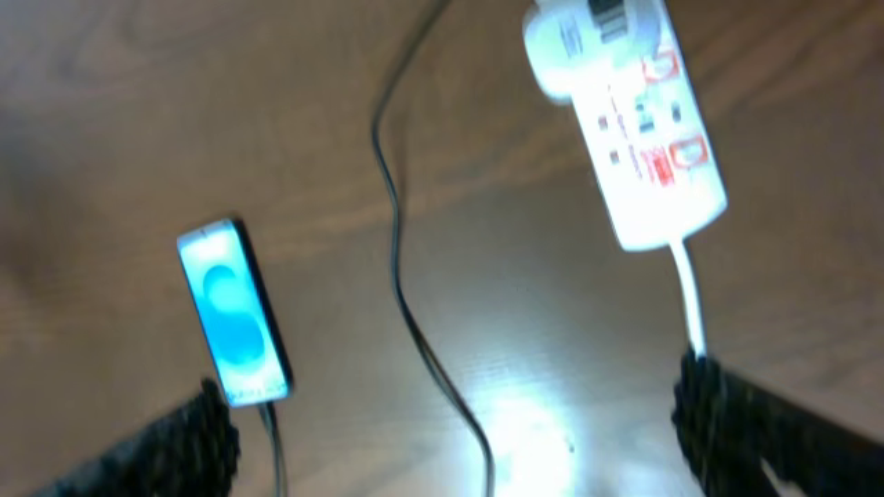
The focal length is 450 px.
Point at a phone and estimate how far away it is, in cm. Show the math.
Pixel: (218, 262)
Endpoints: (206, 226), (263, 400)
Apparent size = √((263 − 206)² + (400 − 226)²) = 183 px
Actual size ≈ 16.4 cm
Distance from the camera = focal length × actual size / apparent size = 450 × 16.4 / 183 = 40.3 cm
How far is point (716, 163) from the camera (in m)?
0.281
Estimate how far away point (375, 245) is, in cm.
35.8
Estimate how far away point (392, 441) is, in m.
0.374
